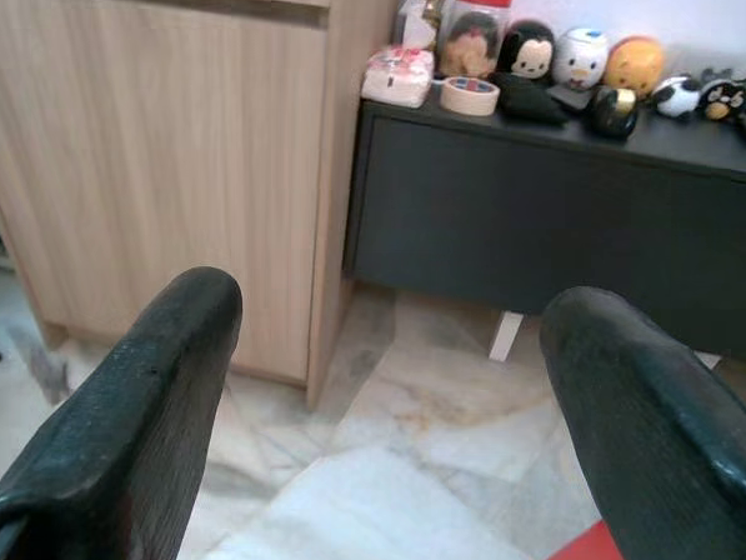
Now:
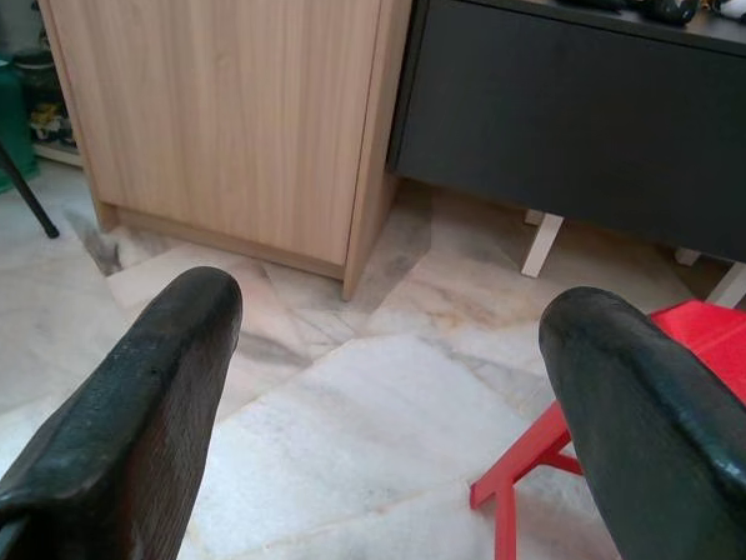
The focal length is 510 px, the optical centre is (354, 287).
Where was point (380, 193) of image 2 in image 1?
[339, 296]
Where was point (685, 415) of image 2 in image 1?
on the gripper
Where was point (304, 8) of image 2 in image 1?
[243, 149]
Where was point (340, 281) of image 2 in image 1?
[303, 389]
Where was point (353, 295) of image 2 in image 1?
[317, 404]
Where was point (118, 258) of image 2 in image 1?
[66, 381]
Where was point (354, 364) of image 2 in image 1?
[321, 488]
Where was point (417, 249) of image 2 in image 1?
[382, 339]
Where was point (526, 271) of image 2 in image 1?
[494, 356]
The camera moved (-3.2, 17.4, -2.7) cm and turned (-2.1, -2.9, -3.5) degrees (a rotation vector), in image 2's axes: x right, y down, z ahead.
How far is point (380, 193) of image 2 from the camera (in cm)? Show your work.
In image 1: (339, 296)
Lens distortion: small
With the camera's turn undone = (339, 296) rotated by (2.1, 2.9, 3.5) degrees = (365, 277)
Shift in y = 277 − 193 = 84 px
Pixels from centre = 277 − 287 = -10 px
Depth = (focal length × move down − pixels from centre × move ahead) ÷ shift = (510 × 17.4 − (-10) × (-2.7)) ÷ 84 = (8874 − 27) ÷ 84 = 8847 ÷ 84 = 105.3 cm
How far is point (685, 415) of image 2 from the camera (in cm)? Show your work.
In image 1: it moves with the camera, so can't triangulate
Depth ≈ 6.2 cm
